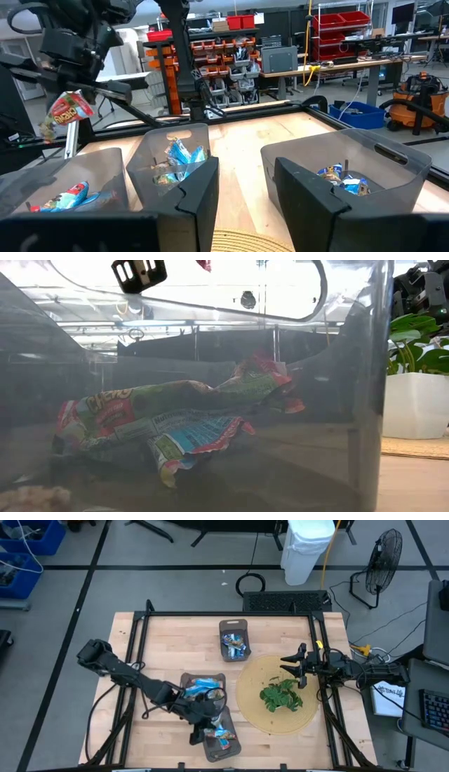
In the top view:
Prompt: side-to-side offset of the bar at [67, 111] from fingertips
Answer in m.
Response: left: 0.224

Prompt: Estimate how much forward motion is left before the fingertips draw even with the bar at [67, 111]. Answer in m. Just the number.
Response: 0.195

